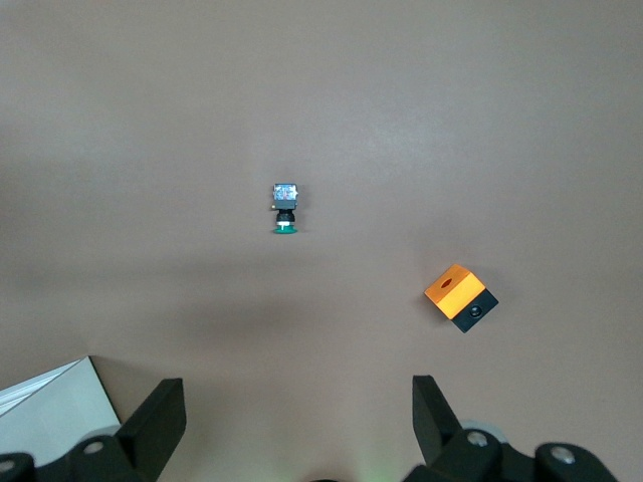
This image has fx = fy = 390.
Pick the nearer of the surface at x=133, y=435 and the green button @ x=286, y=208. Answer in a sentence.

Comparing the surface at x=133, y=435 with the green button @ x=286, y=208, the nearer to the camera is the surface at x=133, y=435.

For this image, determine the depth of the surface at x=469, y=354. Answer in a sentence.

Measured from the camera, the surface at x=469, y=354 is 67.0 centimeters away.

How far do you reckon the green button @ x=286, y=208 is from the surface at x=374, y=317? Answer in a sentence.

The straight-line distance between the green button @ x=286, y=208 and the surface at x=374, y=317 is 23.7 centimeters.

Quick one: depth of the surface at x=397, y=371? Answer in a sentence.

The photo places the surface at x=397, y=371 at a depth of 67.5 centimeters.

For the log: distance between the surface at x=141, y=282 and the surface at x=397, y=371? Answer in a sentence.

The vector from the surface at x=141, y=282 to the surface at x=397, y=371 has a length of 46.4 centimeters.

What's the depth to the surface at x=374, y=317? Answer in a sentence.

The estimated depth of the surface at x=374, y=317 from the camera is 66.1 centimeters.

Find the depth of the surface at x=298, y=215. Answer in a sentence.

The surface at x=298, y=215 sits 63.6 centimeters from the camera.

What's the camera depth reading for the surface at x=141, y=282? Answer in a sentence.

The z-distance from the camera to the surface at x=141, y=282 is 65.2 centimeters.

